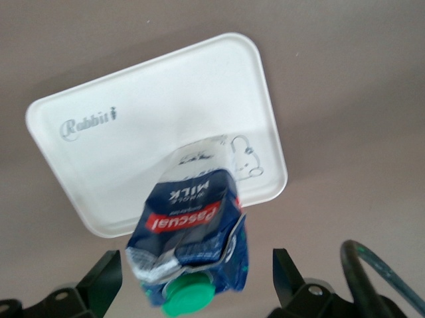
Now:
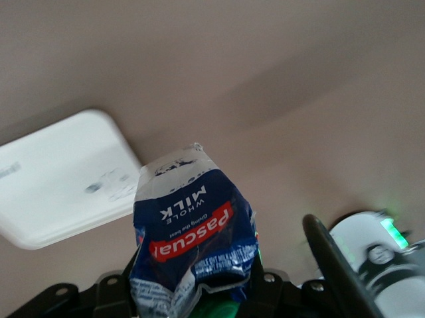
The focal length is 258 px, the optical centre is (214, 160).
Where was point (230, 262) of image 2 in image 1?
moved
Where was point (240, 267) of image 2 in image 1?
moved
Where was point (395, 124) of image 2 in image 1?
out of view
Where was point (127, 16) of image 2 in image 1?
out of view
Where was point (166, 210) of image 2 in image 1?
moved
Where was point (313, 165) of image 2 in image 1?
out of view
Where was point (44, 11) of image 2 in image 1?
out of view
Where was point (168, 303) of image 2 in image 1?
moved
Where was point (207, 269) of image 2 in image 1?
moved
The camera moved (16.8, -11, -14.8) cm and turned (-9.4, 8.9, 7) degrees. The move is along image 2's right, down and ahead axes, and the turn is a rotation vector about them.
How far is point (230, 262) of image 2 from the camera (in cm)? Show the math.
Same point in image 1: it moved, so can't triangulate
Depth by eye ≈ 10.6 cm
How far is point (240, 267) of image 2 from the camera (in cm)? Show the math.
Same point in image 1: it moved, so can't triangulate
Depth by eye ≈ 10.6 cm
